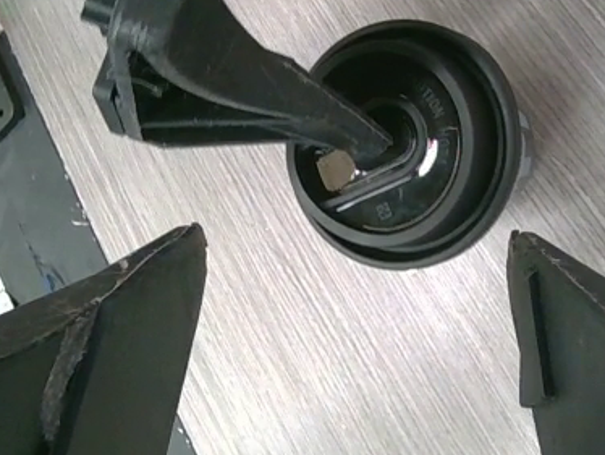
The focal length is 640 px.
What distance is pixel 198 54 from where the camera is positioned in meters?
0.129

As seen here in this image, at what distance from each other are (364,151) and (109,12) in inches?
3.43

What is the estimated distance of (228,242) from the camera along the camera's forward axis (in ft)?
1.272

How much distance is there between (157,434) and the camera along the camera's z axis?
0.410 ft

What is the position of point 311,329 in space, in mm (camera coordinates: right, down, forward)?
(6, 56, 361)

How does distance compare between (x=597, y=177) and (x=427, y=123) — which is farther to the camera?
(x=597, y=177)

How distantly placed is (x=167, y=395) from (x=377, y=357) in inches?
8.77

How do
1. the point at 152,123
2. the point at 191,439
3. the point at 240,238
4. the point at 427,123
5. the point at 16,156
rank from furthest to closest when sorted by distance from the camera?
the point at 16,156
the point at 191,439
the point at 240,238
the point at 427,123
the point at 152,123

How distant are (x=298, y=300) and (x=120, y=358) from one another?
0.262m

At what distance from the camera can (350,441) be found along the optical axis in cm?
35.3

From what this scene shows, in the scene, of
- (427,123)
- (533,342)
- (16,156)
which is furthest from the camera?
(16,156)

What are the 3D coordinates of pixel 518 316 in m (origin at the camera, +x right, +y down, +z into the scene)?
(0.047, 0.019, 0.136)

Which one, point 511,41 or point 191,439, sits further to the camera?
point 191,439

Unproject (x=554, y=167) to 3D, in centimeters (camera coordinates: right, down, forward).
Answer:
(11.6, -2.7, 28.2)

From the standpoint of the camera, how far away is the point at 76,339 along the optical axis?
90mm

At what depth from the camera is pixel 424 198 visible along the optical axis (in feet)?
0.685

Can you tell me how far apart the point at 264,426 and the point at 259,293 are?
0.077 metres

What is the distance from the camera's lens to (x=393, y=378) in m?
0.336

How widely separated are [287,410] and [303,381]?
0.84 inches

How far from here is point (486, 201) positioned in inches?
8.07

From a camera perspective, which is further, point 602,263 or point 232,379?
point 232,379

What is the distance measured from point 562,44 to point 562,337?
0.212 m

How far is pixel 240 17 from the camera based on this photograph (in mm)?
370
